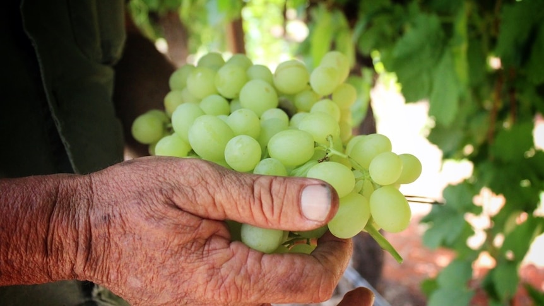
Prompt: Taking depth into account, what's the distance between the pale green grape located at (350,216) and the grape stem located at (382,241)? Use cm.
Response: Roughly 2.6 centimeters.

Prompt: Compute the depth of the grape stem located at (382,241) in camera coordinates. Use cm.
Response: Looks like 37.7 centimeters.

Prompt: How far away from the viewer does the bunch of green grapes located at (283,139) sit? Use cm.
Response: I'd say 37.4 centimeters.

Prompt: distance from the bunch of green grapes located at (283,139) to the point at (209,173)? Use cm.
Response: approx 4.7 centimeters

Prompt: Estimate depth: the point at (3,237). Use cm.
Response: I'd say 34.8 centimeters.

